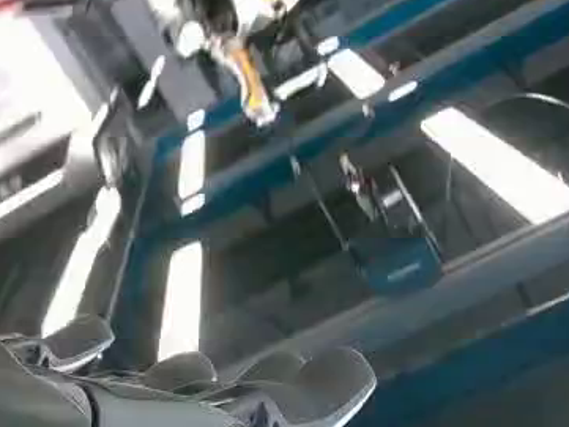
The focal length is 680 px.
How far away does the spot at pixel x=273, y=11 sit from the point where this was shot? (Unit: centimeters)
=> 211.7 centimeters
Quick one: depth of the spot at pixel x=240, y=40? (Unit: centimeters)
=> 218.3 centimeters
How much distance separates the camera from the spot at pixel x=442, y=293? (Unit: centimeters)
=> 265.2 centimeters
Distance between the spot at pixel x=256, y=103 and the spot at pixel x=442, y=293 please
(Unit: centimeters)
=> 101.7 centimeters
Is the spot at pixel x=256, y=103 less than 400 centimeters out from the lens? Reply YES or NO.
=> YES
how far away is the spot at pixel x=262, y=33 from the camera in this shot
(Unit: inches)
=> 86.8 inches
